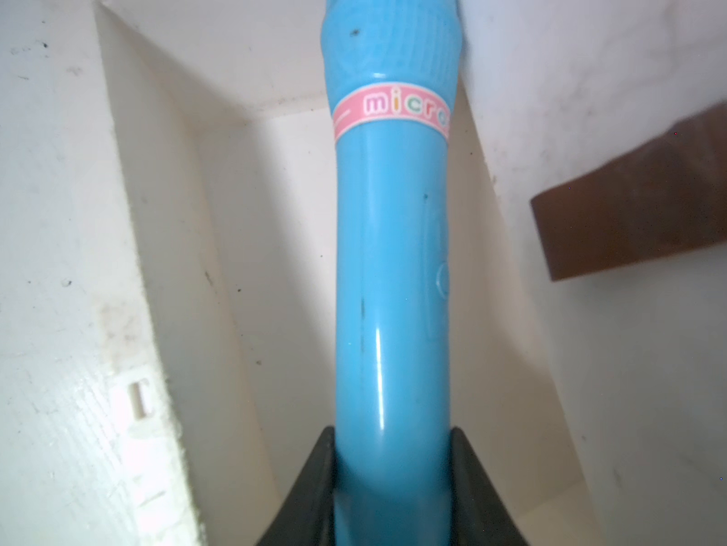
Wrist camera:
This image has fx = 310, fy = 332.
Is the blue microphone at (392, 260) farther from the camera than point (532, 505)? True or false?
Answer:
False
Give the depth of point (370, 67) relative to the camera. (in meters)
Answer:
0.083
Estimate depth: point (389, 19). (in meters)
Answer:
0.083
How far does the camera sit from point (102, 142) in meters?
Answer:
0.096
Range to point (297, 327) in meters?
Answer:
0.167
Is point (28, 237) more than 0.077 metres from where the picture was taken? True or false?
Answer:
True
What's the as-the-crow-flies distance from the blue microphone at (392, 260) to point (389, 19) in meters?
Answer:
0.061
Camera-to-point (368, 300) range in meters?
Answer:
0.078
